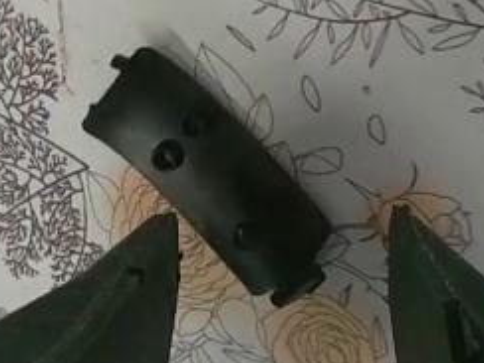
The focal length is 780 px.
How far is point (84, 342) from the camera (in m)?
0.086
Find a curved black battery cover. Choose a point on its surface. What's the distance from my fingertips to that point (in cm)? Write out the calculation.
Where the fingertips would meet: pixel (283, 232), depth ≈ 14.9 cm
Curved black battery cover: pixel (159, 118), depth ≈ 16.0 cm
Forward = object depth − fingertip depth = 16.0 − 14.9 = 1.1 cm
Right of the fingertips ≈ -2.5 cm
Down from the fingertips ≈ -2.2 cm
Distance = √(forward² + right² + down²) = √(1.1² + (-2.5)² + (-2.2)²) = 3.5 cm
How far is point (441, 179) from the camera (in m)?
0.155
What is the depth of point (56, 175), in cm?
19.2
